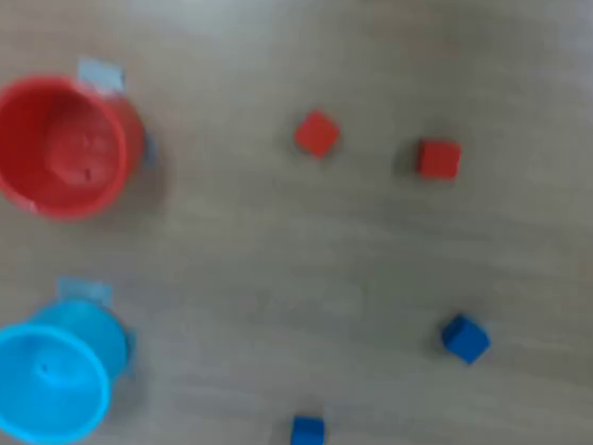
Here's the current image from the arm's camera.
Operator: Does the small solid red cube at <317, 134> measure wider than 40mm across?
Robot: no
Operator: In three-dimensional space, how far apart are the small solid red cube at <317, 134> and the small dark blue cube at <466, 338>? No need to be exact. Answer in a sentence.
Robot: My estimate is 196mm.
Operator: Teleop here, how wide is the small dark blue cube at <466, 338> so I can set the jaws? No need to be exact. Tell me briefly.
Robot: roughly 34mm
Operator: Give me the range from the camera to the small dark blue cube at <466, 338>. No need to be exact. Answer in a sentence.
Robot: That's 506mm.
